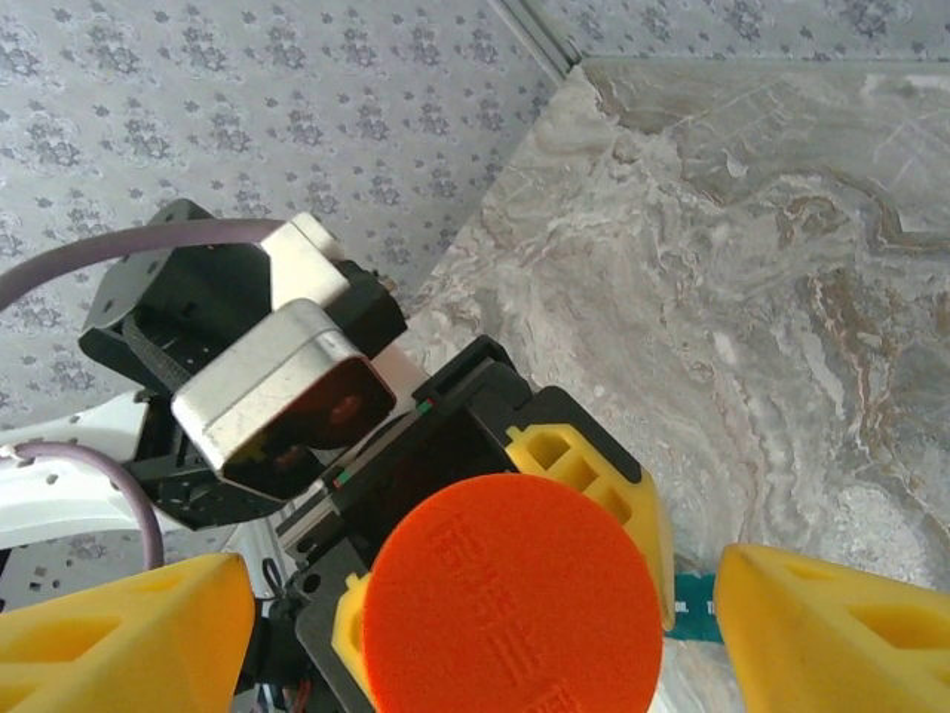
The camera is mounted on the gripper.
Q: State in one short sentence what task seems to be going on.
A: Two robot grippers seem to be passing a round orange object from one to the other.
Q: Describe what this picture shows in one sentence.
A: A robot arm with yellow gripper fingers holds a round orange object above a marble-patterned surface beside floral-patterned wallpaper, while two more yellow fingers reach in from the bottom corners.
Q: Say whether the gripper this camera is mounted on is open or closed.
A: Open, with its fingers apart
